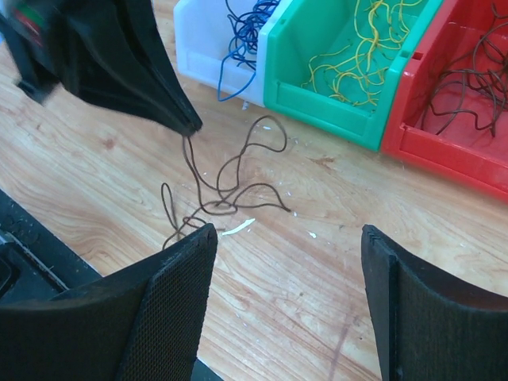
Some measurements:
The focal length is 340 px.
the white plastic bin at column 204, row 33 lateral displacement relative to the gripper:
left by 10 cm
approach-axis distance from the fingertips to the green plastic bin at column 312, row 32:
25 cm
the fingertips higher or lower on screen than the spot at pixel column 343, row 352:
higher
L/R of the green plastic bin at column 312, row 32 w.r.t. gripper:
right
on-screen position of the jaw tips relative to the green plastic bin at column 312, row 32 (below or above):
below
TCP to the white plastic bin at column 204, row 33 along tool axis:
29 cm
